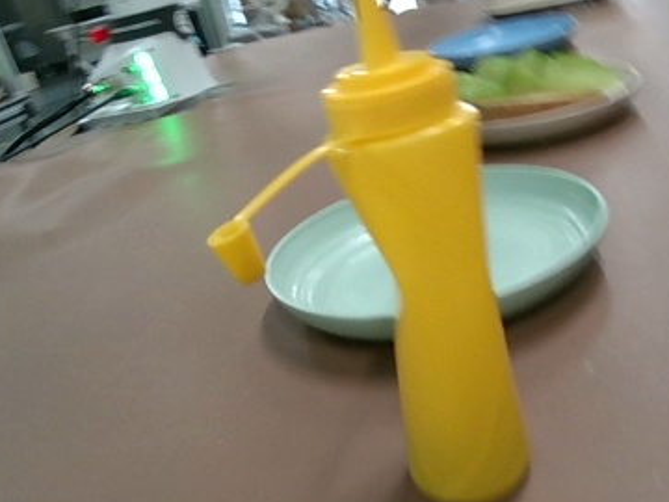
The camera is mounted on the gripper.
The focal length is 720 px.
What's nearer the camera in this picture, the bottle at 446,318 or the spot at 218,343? bottle at 446,318
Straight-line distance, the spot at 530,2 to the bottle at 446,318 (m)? 1.17
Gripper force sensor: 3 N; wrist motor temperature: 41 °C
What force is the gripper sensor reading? 3 N
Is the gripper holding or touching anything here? No gripper is visible, so nothing seen being held
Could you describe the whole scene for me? A yellow squeeze bottle with its cap hanging open stands on a brown tabletop, in front of an empty pale green plate. Behind it are a plate with something green and leafy on it and a blue dish. At the upper left, a pale device with glowing green lights and dark cables sits on the table.
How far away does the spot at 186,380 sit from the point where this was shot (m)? 0.38
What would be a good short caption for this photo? Yellow squeeze bottle on a brown table
